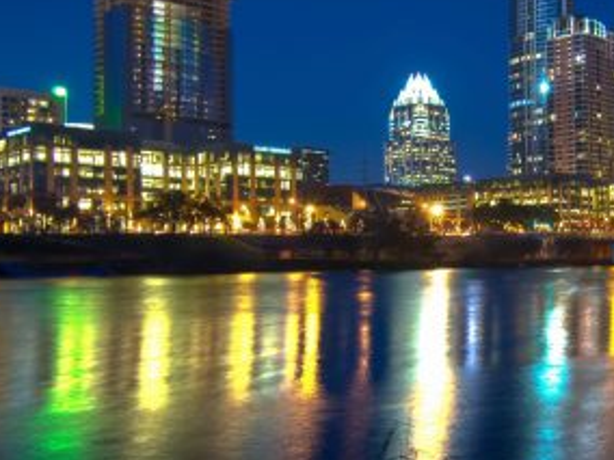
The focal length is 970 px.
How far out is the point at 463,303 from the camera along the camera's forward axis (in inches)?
2273

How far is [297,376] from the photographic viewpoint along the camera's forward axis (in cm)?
2514

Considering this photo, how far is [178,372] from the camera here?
26.5 meters

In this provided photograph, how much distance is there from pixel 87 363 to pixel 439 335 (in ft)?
44.8

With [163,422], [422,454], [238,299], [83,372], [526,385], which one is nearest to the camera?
[422,454]

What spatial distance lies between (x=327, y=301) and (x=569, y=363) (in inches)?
1390

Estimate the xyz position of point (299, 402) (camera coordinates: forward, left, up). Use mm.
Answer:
(20738, 142, -3699)

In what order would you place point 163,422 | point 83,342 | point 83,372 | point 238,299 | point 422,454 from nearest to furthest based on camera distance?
point 422,454 → point 163,422 → point 83,372 → point 83,342 → point 238,299

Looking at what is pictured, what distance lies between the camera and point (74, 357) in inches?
1212

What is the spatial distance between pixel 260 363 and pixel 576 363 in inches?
358

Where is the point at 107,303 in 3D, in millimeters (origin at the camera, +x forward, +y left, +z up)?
(61340, 12148, -4554)

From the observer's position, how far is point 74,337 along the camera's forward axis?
37686mm

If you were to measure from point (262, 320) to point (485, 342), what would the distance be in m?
14.3

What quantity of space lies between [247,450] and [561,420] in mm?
6148

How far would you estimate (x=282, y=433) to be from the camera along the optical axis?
17.2 m

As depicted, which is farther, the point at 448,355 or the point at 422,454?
the point at 448,355

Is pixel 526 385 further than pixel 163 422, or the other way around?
pixel 526 385

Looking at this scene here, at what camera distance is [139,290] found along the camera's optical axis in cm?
8097

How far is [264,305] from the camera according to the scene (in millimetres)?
57557

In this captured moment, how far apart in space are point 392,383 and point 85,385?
294 inches

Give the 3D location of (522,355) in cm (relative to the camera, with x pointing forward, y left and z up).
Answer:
(2953, -670, -393)

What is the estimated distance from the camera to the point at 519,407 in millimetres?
19490

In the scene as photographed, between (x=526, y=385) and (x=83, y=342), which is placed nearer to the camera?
(x=526, y=385)
